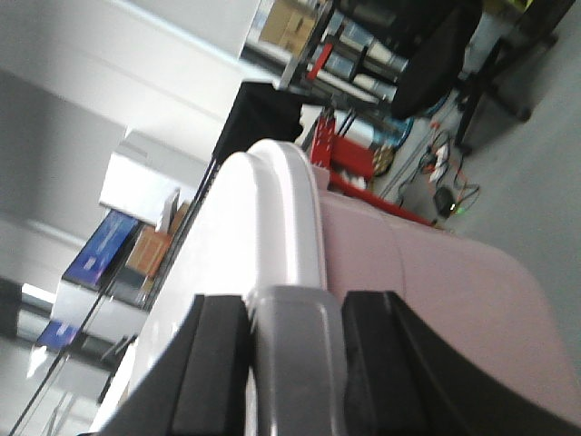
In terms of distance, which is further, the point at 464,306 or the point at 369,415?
the point at 464,306

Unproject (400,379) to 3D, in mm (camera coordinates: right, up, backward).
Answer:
(19, -31, -78)

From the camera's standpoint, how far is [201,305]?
104 mm

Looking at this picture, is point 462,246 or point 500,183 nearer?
point 462,246

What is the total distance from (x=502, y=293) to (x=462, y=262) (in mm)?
34

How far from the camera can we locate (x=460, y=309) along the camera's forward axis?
0.815 ft

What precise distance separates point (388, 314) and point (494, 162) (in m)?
1.97

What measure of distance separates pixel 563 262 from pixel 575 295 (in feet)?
0.46

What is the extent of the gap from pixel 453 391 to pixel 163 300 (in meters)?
0.36

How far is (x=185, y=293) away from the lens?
12.88 inches

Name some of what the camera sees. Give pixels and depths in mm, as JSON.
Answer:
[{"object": "grey handle", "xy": [295, 364], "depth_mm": 98}, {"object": "bin", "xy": [436, 291], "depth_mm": 244}]

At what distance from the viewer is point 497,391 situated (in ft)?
0.25

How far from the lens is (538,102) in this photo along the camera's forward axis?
69.89 inches

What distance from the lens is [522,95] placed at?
1906mm

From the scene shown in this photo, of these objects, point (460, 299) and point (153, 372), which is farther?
point (460, 299)

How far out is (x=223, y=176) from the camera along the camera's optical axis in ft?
0.87

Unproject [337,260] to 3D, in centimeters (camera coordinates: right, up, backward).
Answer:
(2.1, -2.6, -20.2)

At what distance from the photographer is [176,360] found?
0.09m
